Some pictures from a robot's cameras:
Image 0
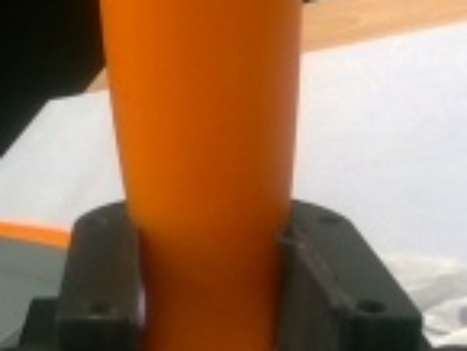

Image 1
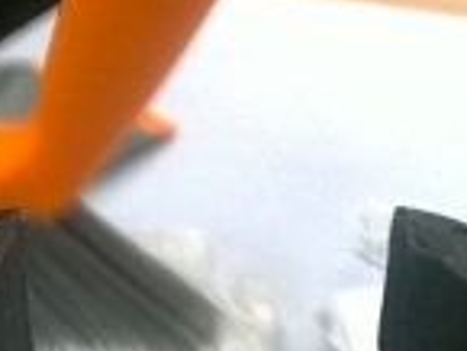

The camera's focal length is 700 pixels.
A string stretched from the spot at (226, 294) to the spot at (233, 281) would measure 0.3 in.
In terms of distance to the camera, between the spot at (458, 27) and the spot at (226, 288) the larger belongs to the spot at (458, 27).
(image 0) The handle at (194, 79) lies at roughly 3.4 in from the camera.
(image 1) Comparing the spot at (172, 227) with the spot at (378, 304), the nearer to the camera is the spot at (378, 304).
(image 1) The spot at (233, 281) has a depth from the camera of 12.6 in.
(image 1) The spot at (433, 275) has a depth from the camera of 3.5 in.
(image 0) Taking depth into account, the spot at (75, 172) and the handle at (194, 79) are 17.0 in apart.
